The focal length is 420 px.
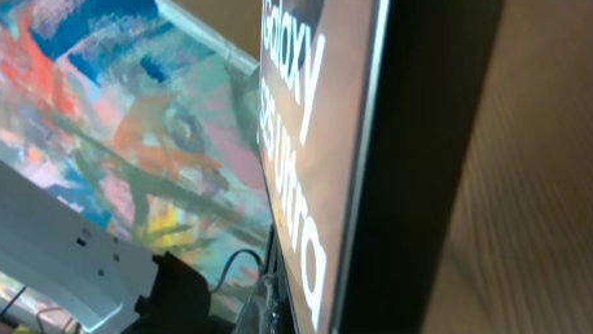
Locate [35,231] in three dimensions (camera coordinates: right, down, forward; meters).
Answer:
(-0.183, 0.045, 0.289)

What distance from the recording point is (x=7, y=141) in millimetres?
1074

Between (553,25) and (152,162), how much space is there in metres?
0.929

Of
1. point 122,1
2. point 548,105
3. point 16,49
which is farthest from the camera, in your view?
point 16,49

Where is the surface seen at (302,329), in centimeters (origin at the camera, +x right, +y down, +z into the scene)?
(0.1, 2.7, 7.1)

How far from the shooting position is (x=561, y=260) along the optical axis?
0.252m

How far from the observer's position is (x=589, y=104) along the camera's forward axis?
291mm

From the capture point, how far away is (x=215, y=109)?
3.064 feet

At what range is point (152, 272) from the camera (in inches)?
13.90

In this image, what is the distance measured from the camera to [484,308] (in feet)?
0.911

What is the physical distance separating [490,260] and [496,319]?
4.0cm

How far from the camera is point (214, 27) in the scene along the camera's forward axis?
784 millimetres

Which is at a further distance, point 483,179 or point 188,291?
point 188,291

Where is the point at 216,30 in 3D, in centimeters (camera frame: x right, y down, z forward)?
(-15.2, -26.0, 78.5)

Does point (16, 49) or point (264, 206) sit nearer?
point (16, 49)

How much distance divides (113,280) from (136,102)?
702mm

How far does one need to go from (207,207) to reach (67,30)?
1.835 feet

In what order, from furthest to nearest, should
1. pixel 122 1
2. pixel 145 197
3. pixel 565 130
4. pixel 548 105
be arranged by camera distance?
pixel 145 197, pixel 122 1, pixel 548 105, pixel 565 130

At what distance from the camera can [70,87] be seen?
93.1 centimetres

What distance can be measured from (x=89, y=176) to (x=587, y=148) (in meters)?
1.141

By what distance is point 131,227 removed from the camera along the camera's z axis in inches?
50.02

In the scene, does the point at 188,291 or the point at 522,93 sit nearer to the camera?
the point at 522,93

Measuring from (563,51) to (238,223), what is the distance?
3.181ft
